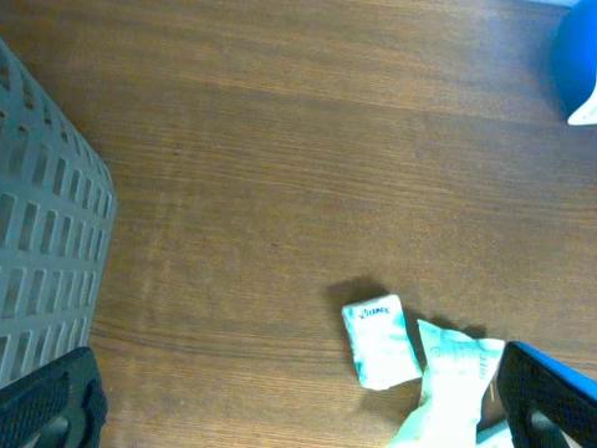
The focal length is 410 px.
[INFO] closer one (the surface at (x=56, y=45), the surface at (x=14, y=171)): The surface at (x=14, y=171).
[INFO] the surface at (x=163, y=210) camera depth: 40.3cm.
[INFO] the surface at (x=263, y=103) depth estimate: 42.6cm.
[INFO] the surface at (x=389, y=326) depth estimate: 35.7cm.
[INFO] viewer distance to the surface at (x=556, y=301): 39.6cm.
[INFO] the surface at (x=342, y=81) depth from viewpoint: 43.2cm.
